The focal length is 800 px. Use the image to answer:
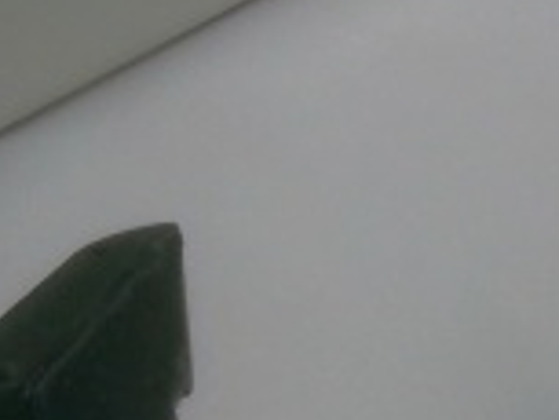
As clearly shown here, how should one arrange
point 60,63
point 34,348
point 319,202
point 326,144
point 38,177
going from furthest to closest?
point 60,63 > point 38,177 > point 326,144 > point 319,202 > point 34,348

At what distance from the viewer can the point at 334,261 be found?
0.27 metres

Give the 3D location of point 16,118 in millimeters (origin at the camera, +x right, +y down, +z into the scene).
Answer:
(-118, -42, 390)

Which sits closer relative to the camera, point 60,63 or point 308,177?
point 308,177

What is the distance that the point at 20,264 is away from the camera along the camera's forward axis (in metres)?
0.32

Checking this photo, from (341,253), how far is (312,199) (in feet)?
0.10

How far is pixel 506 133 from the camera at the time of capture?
11.24 inches

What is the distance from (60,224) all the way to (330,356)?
138mm

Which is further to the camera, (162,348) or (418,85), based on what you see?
(418,85)

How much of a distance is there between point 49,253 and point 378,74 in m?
0.15

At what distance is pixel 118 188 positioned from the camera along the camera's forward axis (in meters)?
0.33

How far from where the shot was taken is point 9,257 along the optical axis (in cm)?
32.4

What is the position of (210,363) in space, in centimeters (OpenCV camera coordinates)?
(-2.1, 4.8, 25.4)

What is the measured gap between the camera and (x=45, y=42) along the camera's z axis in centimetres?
37.5

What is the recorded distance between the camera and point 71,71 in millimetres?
388

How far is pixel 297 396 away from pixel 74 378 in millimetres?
169

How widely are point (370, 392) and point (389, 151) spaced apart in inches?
4.09

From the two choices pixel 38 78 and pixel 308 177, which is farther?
pixel 38 78

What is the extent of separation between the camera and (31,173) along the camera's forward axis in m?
0.36

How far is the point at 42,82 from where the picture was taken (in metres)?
0.39

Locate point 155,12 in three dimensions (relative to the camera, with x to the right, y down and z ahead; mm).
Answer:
(-57, -93, 390)

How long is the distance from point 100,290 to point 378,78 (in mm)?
266

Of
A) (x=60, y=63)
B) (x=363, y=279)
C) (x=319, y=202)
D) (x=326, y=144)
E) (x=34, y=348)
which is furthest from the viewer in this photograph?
(x=60, y=63)
